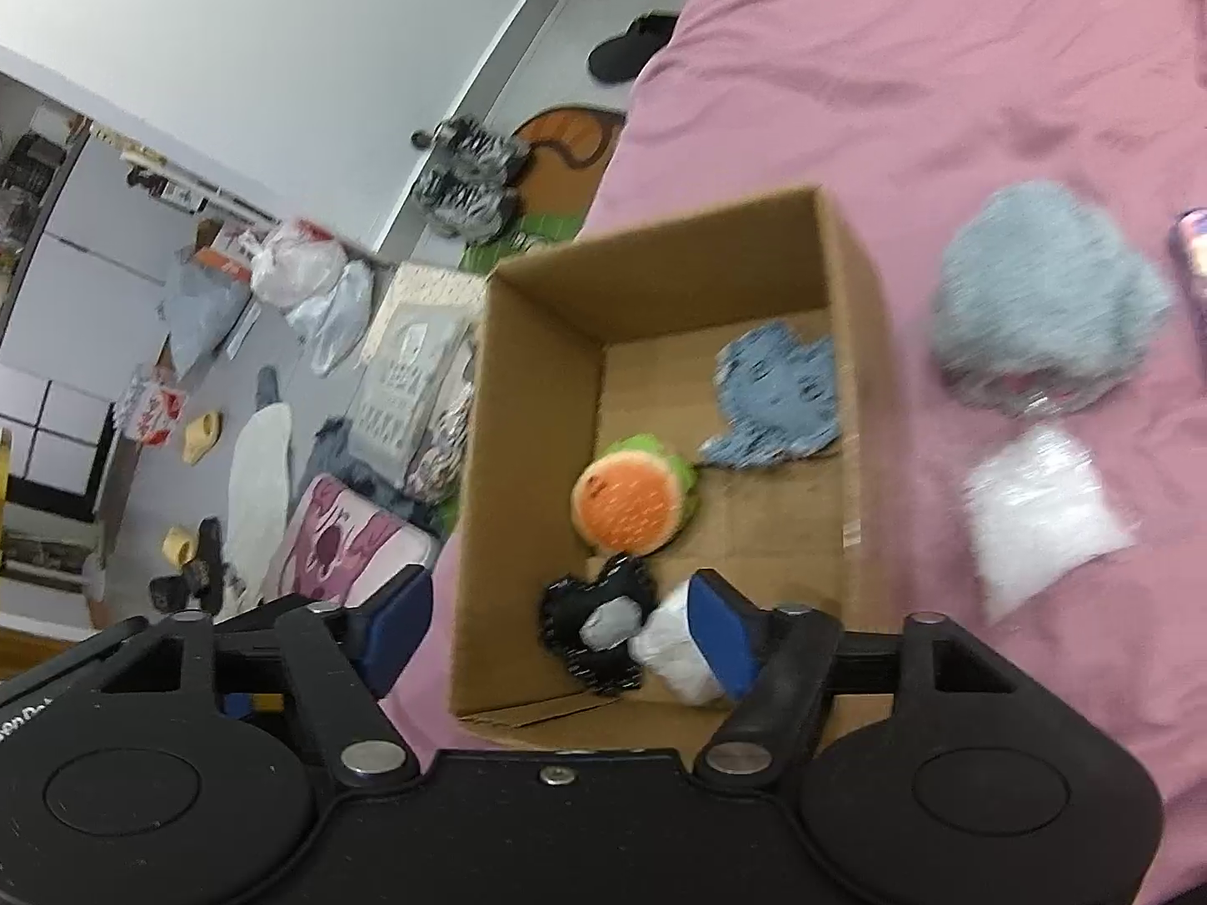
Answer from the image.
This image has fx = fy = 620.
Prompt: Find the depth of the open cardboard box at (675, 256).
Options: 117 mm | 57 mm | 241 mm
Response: 241 mm

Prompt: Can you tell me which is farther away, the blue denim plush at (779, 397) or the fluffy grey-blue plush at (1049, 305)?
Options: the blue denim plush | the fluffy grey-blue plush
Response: the blue denim plush

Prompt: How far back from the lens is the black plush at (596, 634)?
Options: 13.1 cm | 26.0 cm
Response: 26.0 cm

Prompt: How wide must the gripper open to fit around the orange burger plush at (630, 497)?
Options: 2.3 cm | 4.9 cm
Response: 4.9 cm

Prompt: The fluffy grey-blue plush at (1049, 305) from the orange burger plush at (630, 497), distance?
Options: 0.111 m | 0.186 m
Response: 0.186 m

